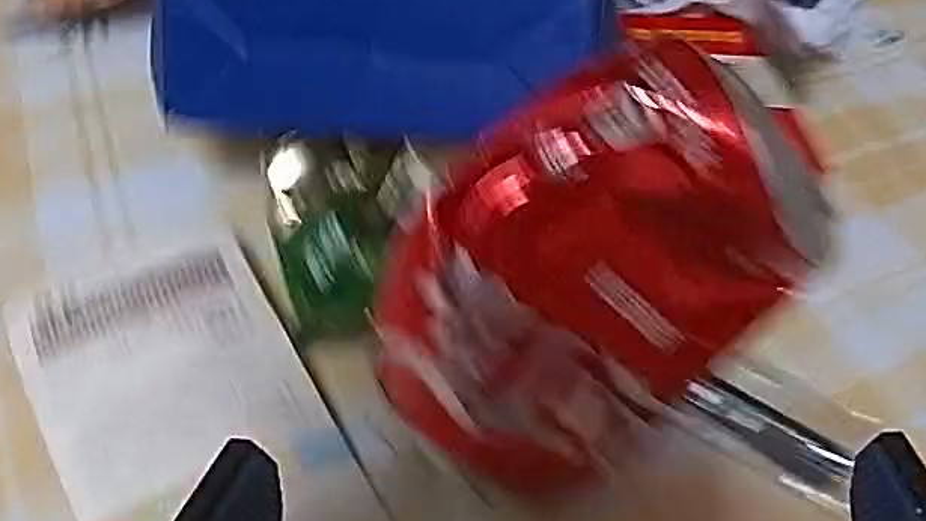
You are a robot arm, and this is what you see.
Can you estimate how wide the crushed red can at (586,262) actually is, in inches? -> Approximately 2.6 in.
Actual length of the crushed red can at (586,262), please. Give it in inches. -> It's 3.7 in long.
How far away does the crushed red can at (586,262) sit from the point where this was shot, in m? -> Looks like 0.175 m.
